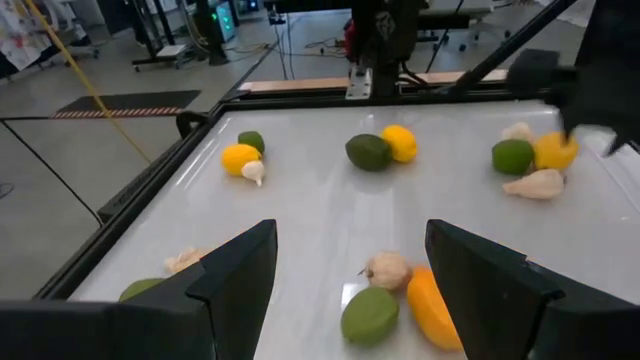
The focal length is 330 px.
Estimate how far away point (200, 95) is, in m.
3.02
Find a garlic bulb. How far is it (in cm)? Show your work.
Location: (541, 186)
Endpoints: (533, 173), (533, 198)
Span in the image = 198 − 173 = 25 px
Physical span ≈ 3.2 cm
Distance from the camera = focal length × physical span ÷ span in the image = 330 × 3.2 ÷ 25 = 42.2 cm
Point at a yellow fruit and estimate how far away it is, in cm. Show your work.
Location: (396, 135)
Endpoints: (391, 125), (410, 159)
Span in the image = √((410 − 391)² + (159 − 125)²) = 39 px
Physical span ≈ 6.2 cm
Distance from the camera = focal length × physical span ÷ span in the image = 330 × 6.2 ÷ 39 = 52.5 cm
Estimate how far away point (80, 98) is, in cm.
336.6
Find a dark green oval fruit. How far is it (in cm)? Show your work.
Location: (367, 148)
Endpoints: (347, 152), (391, 152)
Span in the image = 391 − 347 = 44 px
Physical span ≈ 6.6 cm
Distance from the camera = focal length × physical span ÷ span in the image = 330 × 6.6 ÷ 44 = 49.5 cm
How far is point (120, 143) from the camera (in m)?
2.49
